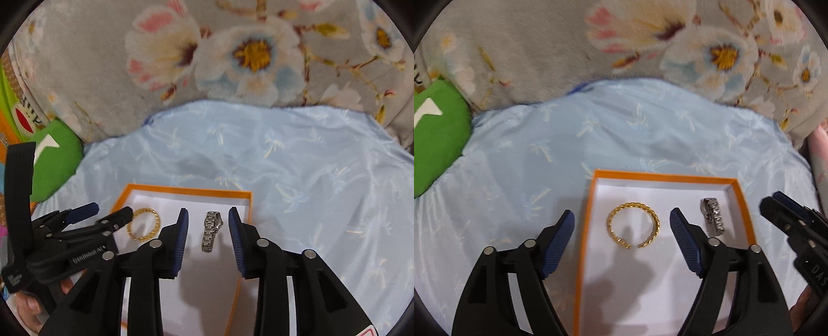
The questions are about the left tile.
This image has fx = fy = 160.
viewer distance to the watch at pixel (211,231): 19 cm.
distance camera to the box at pixel (186,190): 22 cm.
Distance (the point at (159,146), the watch at pixel (211,231)): 22 cm.
the point at (185,190) camera distance: 22 cm.
the point at (159,146) or the point at (234,77) nearer camera: The point at (234,77).
depth reading for the point at (151,171): 30 cm.
